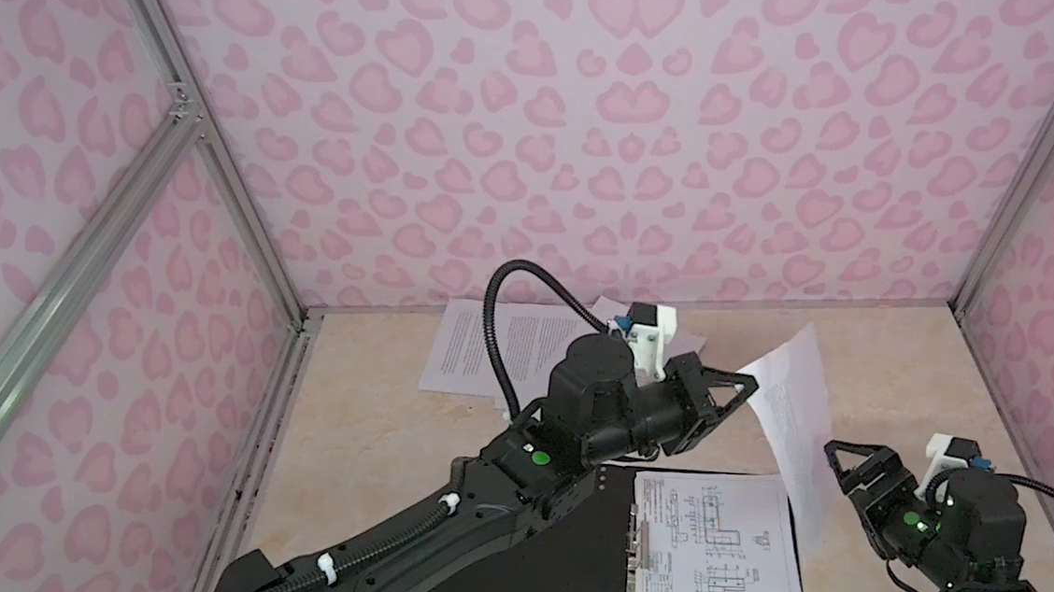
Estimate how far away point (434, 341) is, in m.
1.193
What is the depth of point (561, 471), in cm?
57.4
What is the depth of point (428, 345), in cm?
118.8
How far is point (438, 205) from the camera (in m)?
1.113
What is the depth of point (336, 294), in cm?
125.0
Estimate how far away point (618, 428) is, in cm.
62.0
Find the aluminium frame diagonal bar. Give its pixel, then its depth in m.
(180, 126), 0.906 m
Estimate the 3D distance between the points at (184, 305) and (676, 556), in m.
0.758
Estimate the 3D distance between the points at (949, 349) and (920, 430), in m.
0.199
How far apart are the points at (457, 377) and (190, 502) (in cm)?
41.8
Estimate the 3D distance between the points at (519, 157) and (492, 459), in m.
0.617
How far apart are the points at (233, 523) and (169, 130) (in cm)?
54.3
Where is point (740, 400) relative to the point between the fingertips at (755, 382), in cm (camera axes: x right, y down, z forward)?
-2.0, 1.7, -2.3
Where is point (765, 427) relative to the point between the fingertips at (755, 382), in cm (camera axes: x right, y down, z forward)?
0.9, 4.5, -0.6
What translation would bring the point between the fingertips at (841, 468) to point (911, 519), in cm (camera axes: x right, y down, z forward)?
2.9, 3.5, -11.9
